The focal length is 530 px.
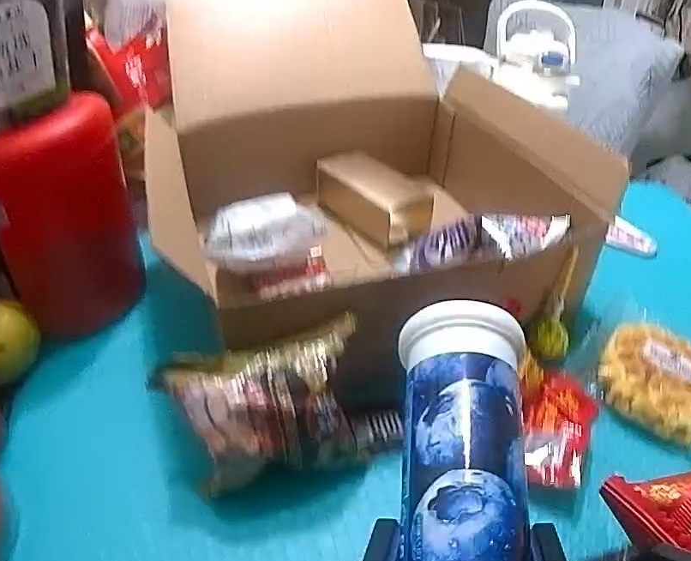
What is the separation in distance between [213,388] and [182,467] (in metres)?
0.071

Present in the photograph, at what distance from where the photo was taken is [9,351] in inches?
11.89

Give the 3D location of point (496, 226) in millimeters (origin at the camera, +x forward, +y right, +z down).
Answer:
(331, 96, -37)

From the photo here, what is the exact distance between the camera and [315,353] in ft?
0.760

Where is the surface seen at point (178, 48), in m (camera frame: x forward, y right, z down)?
(0.413, -0.151, -0.205)

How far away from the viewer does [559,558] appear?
0.281 feet

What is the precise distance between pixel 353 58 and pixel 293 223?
0.193 metres

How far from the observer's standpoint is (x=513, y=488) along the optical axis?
0.315 ft

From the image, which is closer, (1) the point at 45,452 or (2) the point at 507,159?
(1) the point at 45,452

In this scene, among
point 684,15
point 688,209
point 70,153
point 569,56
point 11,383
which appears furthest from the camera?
point 684,15

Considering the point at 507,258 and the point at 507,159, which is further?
the point at 507,159

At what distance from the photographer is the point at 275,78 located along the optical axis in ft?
1.395

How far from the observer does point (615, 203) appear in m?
0.292

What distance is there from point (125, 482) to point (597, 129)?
704mm

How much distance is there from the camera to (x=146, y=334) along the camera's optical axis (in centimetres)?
34.8

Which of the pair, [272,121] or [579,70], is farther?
[579,70]

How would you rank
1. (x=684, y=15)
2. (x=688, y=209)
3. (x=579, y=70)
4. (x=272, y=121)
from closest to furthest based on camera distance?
(x=272, y=121) < (x=688, y=209) < (x=579, y=70) < (x=684, y=15)

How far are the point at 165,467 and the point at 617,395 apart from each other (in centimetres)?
25.9

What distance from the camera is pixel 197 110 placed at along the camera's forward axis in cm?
40.4

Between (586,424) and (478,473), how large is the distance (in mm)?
199

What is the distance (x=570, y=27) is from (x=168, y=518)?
626 millimetres

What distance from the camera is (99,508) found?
239 mm

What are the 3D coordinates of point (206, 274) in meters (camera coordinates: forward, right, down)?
(0.237, -0.064, -0.005)
